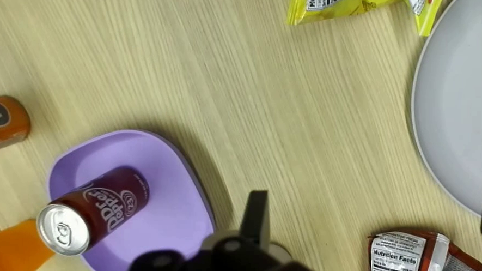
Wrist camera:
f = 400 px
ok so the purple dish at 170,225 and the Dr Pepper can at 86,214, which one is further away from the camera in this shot the purple dish
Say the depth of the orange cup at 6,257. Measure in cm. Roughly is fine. approximately 45 centimetres
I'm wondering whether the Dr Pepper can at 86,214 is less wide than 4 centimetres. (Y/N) N
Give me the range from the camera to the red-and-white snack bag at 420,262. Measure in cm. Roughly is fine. approximately 38 centimetres
